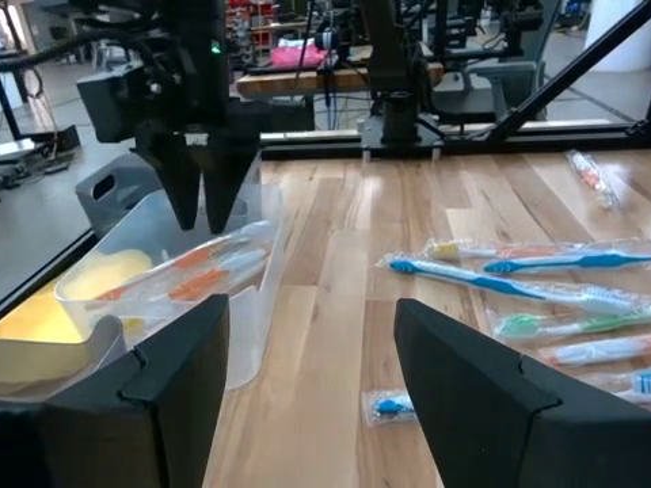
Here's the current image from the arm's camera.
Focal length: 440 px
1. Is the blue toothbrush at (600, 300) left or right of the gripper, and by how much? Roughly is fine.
About 0.23 metres to the right, I think.
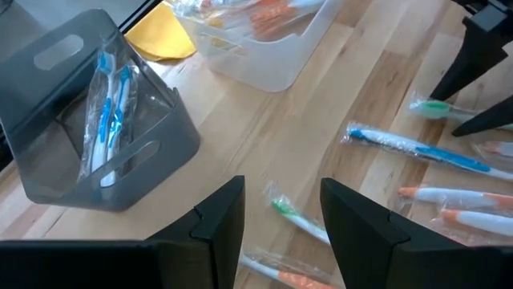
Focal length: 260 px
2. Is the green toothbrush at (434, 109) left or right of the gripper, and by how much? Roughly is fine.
About 0.16 metres to the right, I think.
